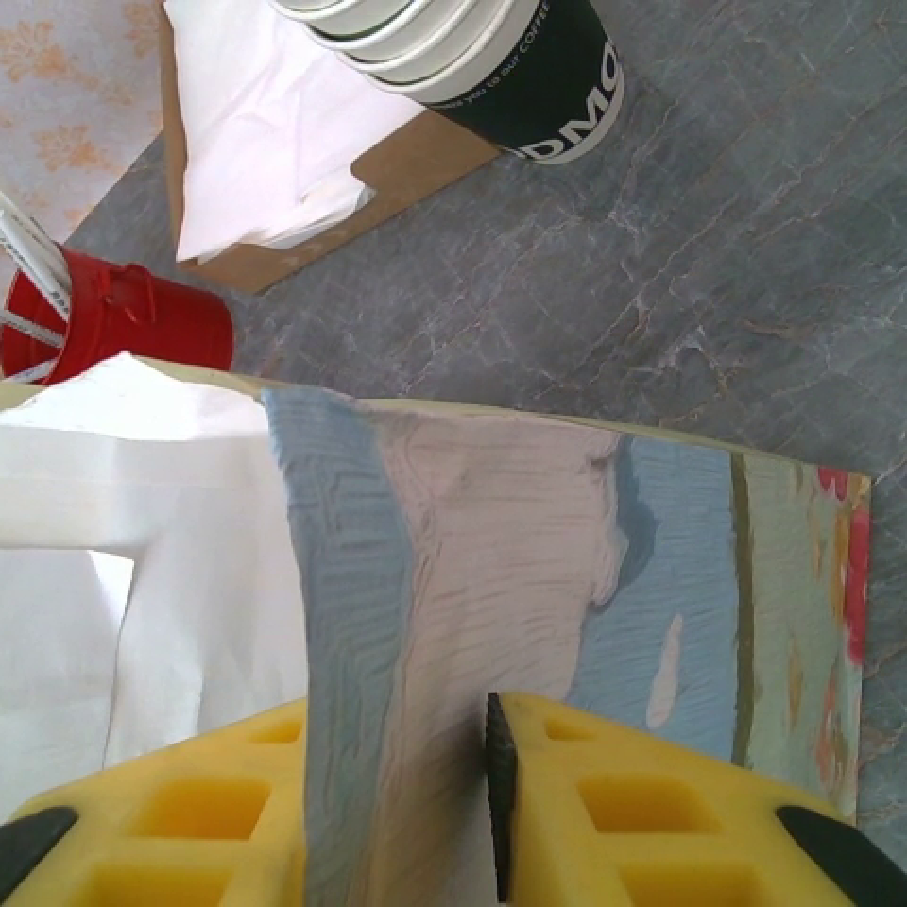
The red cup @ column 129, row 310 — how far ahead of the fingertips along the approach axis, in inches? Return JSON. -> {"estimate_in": 14.5}
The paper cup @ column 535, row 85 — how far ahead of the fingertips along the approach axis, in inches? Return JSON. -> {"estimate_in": 10.3}
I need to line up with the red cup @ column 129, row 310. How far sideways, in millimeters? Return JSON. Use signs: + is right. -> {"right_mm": -177}
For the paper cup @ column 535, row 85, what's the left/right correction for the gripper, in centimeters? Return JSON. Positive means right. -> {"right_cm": 4.6}
